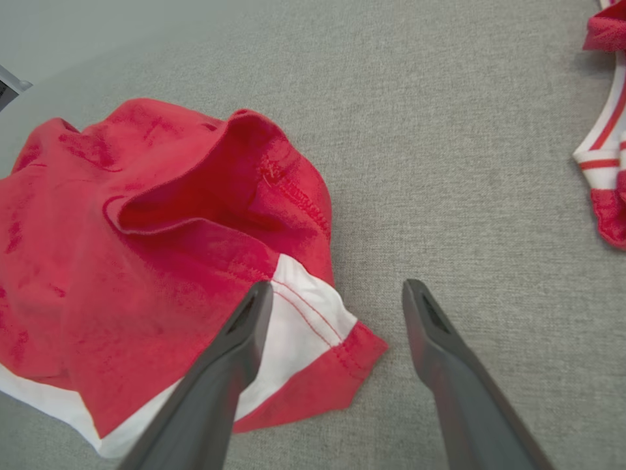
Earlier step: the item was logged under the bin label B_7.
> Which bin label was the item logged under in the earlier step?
The item was logged under bin label B_7.
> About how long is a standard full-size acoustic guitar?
A full-size acoustic guitar is about one metre long.
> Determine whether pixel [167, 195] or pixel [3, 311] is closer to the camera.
pixel [167, 195]
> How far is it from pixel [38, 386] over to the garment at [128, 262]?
14.3 cm
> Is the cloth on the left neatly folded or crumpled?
It is crumpled.
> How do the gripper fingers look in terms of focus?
Blurry and out of focus.
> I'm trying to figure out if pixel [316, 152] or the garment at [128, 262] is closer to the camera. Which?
the garment at [128, 262]
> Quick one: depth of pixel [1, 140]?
46.1 cm
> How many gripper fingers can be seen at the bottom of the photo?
Two gripper fingers can be seen.
